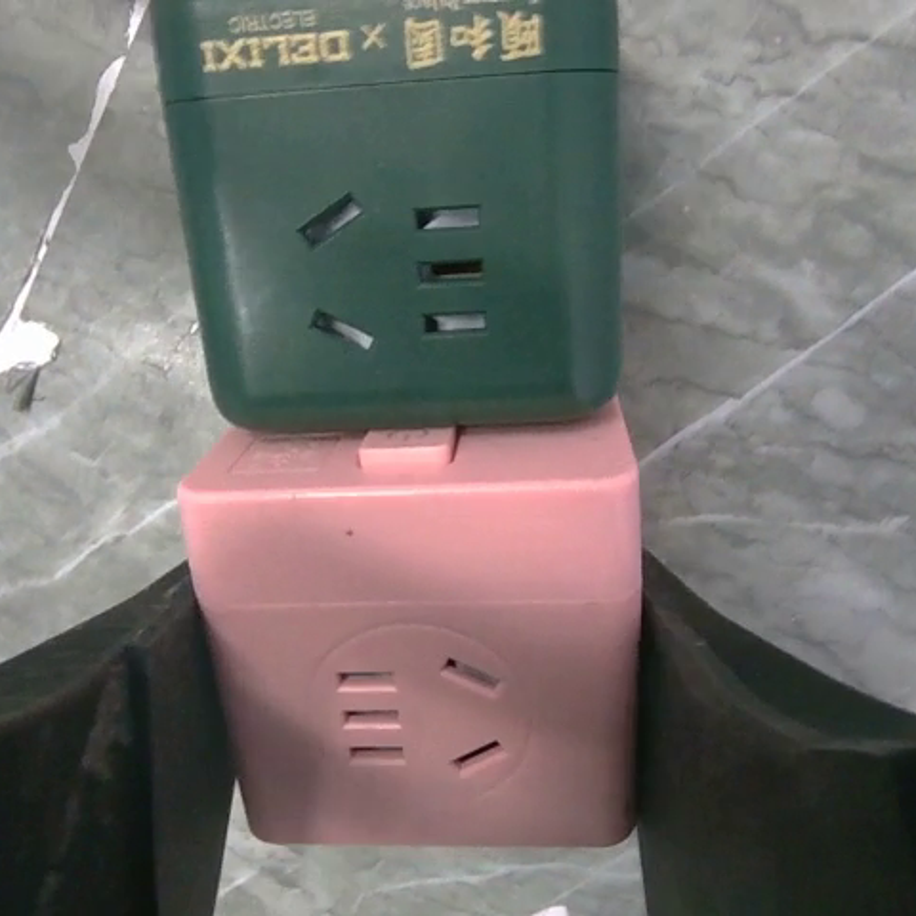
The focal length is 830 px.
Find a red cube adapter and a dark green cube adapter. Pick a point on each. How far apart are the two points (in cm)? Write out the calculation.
Red cube adapter: pixel (413, 558), depth ≈ 9.8 cm
Dark green cube adapter: pixel (397, 124), depth ≈ 8.9 cm
Difference across the image ≈ 4.8 cm
Depth difference = 9.8 - 8.9 = 0.9 cm
Distance = sqrt(difference across the image^2 + depth difference^2) = sqrt(4.8^2 + 0.9^2) = 4.9 cm
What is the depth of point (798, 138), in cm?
14.7
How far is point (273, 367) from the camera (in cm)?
9.9
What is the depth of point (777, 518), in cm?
16.4
